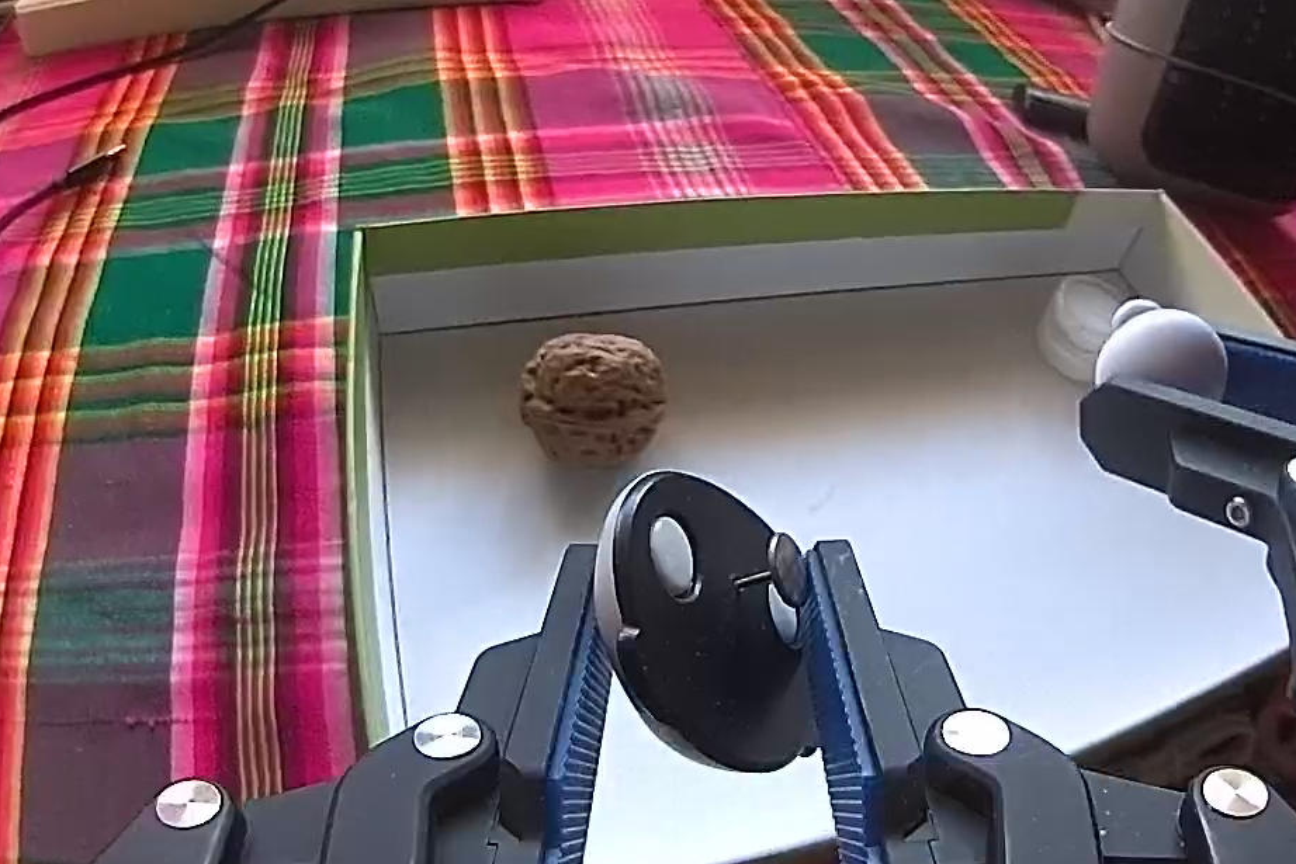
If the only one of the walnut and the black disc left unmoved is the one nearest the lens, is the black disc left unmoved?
yes
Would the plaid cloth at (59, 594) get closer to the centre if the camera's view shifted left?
yes
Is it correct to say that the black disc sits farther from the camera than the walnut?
no
